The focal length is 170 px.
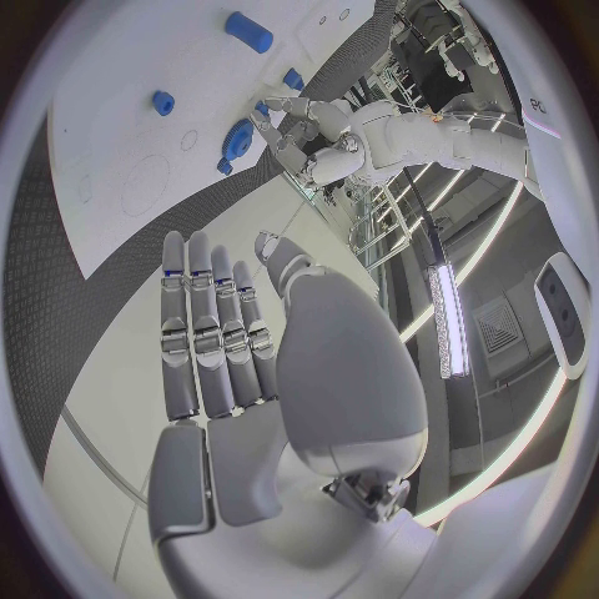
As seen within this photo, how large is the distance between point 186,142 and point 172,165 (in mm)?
26

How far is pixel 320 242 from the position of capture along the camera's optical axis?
1.133 m

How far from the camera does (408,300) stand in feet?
6.804

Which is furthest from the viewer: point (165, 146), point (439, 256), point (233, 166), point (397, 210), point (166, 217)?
point (397, 210)

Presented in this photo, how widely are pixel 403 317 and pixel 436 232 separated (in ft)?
6.053

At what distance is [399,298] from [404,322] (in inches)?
12.38

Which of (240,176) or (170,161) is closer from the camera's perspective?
(170,161)

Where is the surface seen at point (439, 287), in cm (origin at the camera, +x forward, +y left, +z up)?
(51.6, -57.3, 3.3)

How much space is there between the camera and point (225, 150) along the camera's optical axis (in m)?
0.202

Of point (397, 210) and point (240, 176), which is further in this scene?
point (397, 210)

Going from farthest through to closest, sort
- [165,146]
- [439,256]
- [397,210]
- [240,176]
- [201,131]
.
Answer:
1. [397,210]
2. [439,256]
3. [240,176]
4. [201,131]
5. [165,146]

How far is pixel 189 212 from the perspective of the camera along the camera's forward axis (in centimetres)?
25.7

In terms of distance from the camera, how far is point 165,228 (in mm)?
216

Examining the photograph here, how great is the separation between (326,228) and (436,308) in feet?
2.829

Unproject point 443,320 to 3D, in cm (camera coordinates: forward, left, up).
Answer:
(48.2, -56.0, -6.6)

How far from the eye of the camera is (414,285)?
6.733ft

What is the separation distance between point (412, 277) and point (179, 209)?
8.859ft

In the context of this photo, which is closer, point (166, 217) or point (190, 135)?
point (190, 135)

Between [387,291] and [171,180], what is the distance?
276.1 centimetres

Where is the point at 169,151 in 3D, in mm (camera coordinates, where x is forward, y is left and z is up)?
(121, 130, 122)

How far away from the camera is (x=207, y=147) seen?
173 mm

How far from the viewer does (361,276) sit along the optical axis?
4.297 ft

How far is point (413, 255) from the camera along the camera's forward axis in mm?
2189
